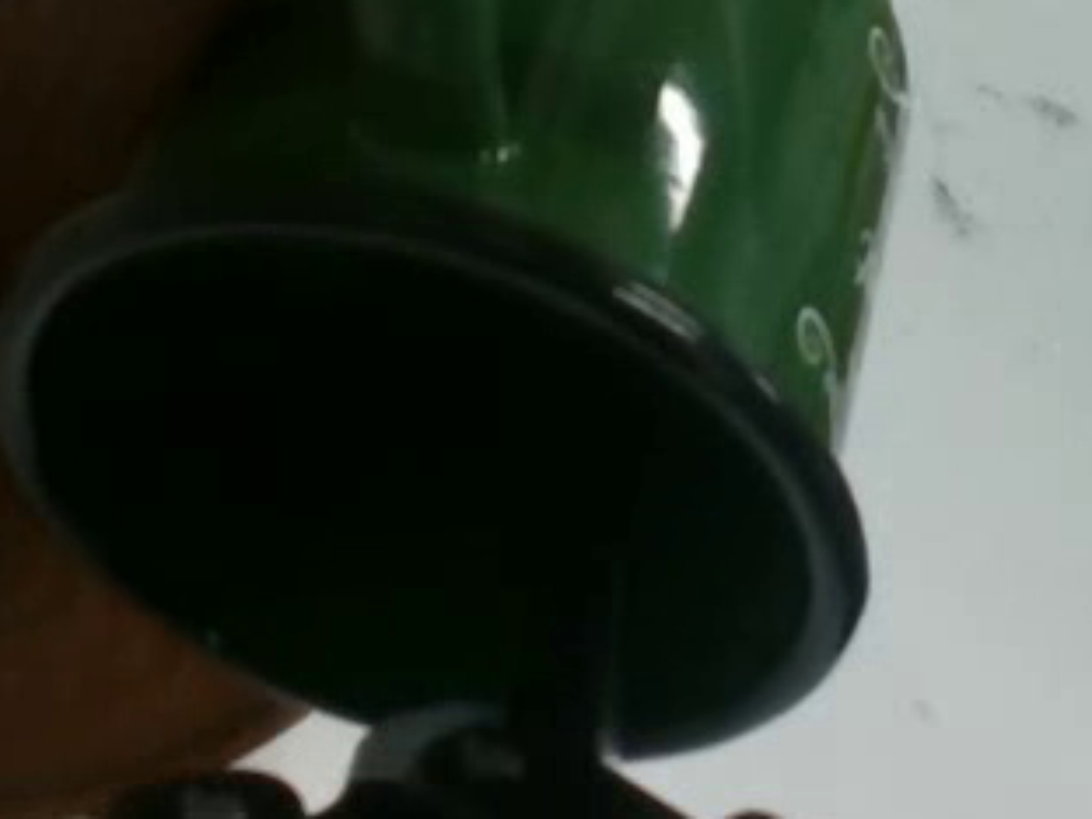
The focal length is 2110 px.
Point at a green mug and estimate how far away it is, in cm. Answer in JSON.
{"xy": [463, 309], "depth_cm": 24.6}
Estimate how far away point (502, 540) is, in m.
0.241
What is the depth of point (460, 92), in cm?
18.2
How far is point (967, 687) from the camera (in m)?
0.353
